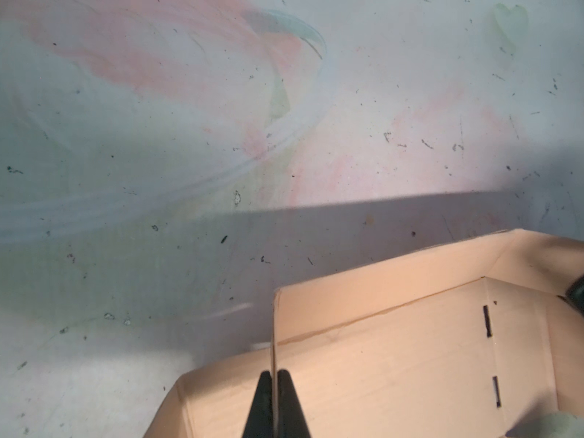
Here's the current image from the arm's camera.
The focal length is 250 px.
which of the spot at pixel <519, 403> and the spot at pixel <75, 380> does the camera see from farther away spot at pixel <519, 403>
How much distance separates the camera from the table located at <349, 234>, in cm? 16.1
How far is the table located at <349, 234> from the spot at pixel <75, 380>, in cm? 16.8
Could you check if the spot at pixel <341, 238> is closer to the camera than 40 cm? Yes.
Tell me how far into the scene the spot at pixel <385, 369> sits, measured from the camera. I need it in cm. 14.3
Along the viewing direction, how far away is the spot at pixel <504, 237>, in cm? 15.0
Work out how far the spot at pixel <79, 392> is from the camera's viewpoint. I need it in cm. 11.1
